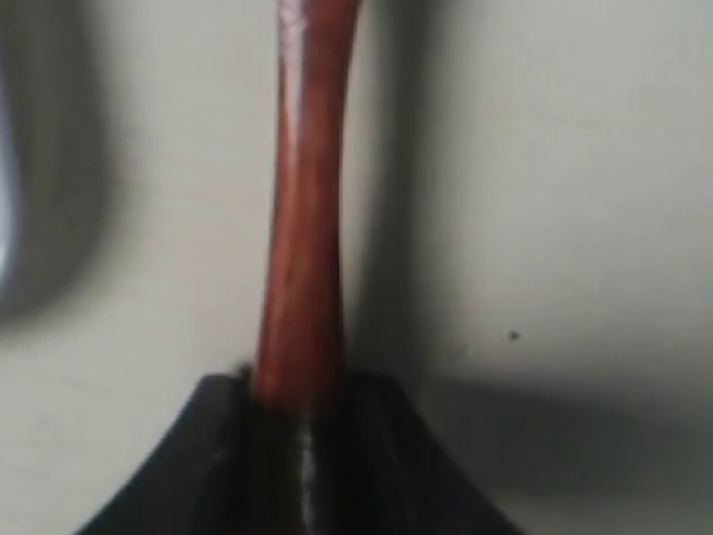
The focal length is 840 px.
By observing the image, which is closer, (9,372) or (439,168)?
(439,168)

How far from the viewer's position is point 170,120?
9.7cm

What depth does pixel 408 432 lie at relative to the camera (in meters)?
0.100

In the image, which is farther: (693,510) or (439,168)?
(693,510)

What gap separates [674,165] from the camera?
0.312 ft

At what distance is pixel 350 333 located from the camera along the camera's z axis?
109 millimetres

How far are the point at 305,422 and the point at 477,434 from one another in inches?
0.99

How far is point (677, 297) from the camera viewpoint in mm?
103

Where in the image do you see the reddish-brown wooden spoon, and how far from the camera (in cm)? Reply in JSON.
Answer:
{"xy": [307, 180], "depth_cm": 9.1}

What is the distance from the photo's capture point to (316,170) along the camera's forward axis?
90mm

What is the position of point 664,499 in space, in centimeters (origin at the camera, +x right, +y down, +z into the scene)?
(4.0, 3.0, 11.7)

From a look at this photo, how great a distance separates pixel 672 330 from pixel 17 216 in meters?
0.081

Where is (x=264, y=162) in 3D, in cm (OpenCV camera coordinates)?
(-1.1, -1.2, 9.9)

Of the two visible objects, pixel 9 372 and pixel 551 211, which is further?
pixel 9 372

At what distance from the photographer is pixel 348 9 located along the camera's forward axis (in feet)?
0.274

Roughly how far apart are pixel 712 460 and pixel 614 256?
0.032 metres

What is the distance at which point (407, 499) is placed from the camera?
0.086 meters
